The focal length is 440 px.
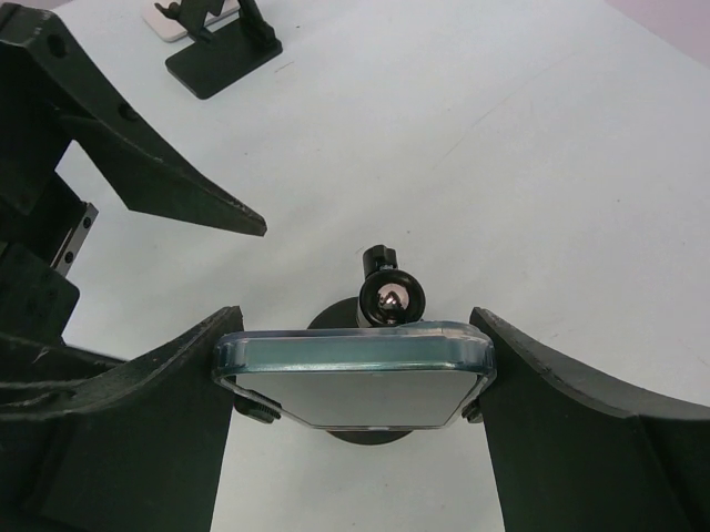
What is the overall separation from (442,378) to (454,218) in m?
0.30

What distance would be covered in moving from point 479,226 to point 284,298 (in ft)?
0.62

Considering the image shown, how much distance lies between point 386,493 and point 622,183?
36.2 cm

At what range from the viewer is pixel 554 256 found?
0.39 meters

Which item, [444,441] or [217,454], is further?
[444,441]

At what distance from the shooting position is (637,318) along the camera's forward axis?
14.33 inches

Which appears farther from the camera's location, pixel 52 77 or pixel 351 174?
pixel 351 174

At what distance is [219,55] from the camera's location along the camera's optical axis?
0.47 m

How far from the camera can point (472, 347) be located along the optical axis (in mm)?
115

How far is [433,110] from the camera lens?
0.46 metres

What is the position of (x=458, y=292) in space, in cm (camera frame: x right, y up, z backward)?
(8.4, -1.9, -37.1)

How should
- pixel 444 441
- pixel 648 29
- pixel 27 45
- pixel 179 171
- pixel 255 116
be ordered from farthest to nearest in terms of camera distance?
pixel 648 29
pixel 255 116
pixel 444 441
pixel 179 171
pixel 27 45

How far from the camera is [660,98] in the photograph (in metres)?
0.47

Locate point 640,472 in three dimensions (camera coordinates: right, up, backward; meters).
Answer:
(0.039, -0.028, -0.060)

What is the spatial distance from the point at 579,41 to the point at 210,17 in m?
0.43

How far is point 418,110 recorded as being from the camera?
45.6 centimetres

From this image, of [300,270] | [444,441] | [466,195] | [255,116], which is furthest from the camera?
[255,116]

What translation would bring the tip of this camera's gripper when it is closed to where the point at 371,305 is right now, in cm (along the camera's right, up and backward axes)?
(0.6, 0.1, -3.9)

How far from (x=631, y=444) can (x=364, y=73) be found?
48.1cm

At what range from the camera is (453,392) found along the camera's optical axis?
13.3 centimetres

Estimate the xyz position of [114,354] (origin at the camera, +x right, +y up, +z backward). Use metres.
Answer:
(-0.196, -0.068, -0.344)

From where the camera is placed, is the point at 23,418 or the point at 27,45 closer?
the point at 23,418

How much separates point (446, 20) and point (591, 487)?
22.15 inches

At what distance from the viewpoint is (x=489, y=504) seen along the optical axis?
0.30 metres

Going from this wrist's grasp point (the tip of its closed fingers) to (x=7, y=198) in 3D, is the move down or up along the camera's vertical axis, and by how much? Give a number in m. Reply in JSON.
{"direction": "up", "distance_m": 0.044}

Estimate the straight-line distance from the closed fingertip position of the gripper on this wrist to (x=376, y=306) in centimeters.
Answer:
3.9

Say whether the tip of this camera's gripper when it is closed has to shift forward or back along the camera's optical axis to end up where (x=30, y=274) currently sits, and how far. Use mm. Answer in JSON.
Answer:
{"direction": "forward", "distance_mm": 33}
